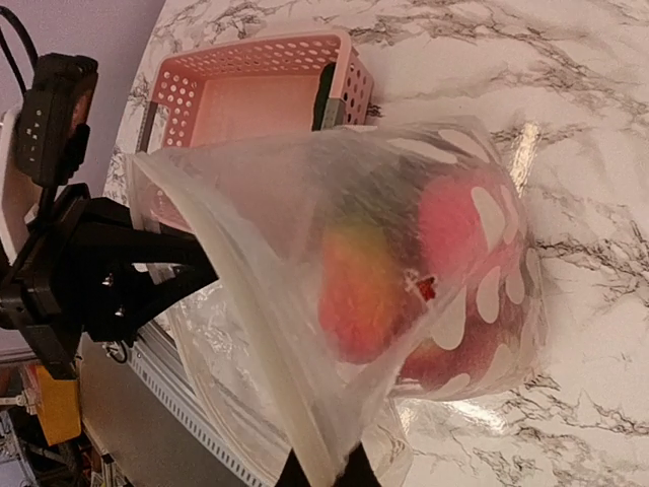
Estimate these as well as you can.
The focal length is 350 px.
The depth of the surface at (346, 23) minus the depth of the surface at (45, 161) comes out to 23.9 cm.
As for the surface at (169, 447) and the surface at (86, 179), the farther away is the surface at (86, 179).
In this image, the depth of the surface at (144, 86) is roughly 56.8 cm.
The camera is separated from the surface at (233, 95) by 43.0 cm.
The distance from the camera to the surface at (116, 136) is 66.1 cm.
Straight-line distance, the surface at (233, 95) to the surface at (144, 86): 27.6 cm.
